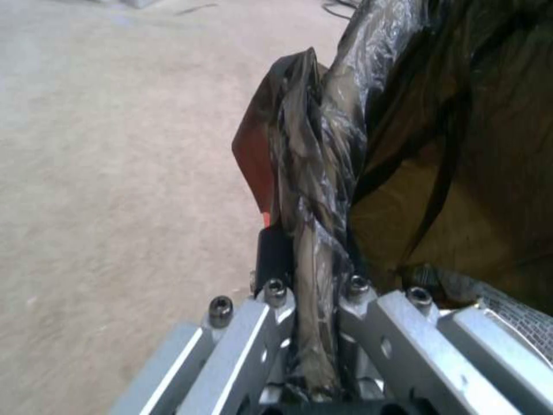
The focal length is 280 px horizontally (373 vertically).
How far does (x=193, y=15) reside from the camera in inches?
39.12

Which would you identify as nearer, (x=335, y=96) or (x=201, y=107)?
(x=335, y=96)

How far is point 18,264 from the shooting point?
419 millimetres

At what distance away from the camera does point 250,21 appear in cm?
108.4

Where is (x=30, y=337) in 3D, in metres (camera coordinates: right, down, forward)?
(-0.335, 0.131, 0.378)

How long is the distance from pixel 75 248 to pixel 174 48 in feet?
1.871

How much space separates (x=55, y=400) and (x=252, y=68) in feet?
2.494

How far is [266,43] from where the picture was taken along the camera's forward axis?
39.41 inches

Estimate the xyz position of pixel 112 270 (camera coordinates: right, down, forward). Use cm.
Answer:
(-25.5, 7.1, 43.5)

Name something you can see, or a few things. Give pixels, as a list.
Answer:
- brown-black bag liner (314, 190)

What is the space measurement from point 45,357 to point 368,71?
467 millimetres

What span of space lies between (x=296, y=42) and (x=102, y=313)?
3.122ft

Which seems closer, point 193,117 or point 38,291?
point 38,291

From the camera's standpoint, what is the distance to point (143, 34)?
2.765ft

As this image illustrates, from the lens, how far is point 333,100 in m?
0.138

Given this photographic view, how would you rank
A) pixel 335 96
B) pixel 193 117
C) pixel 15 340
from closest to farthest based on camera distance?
pixel 335 96 < pixel 15 340 < pixel 193 117

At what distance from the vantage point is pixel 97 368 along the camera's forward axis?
370 mm

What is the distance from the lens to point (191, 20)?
0.973m
